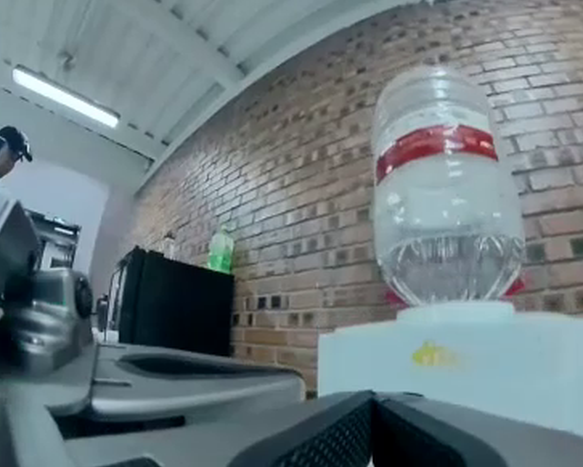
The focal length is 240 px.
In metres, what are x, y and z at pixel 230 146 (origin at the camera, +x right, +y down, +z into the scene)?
(-0.360, -0.493, 1.435)

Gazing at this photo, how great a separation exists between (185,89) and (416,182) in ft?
8.403

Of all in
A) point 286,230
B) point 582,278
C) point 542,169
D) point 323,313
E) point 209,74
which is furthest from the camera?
point 209,74

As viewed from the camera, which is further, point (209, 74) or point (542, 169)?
point (209, 74)

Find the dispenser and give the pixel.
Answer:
(468, 363)

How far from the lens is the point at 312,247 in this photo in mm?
764

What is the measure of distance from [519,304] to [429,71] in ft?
1.592

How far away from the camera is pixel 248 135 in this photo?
1.332 metres

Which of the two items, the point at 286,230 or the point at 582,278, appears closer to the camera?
the point at 582,278

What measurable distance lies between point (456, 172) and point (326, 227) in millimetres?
513

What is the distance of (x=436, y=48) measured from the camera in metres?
0.701

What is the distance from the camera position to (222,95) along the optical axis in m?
1.928

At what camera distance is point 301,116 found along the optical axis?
1.060 meters

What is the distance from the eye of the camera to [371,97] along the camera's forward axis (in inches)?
32.05

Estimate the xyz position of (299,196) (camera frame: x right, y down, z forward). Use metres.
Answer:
(0.026, -0.131, 0.881)

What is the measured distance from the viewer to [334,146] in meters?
0.845

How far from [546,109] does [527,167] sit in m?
0.213

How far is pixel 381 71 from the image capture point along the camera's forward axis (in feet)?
2.739
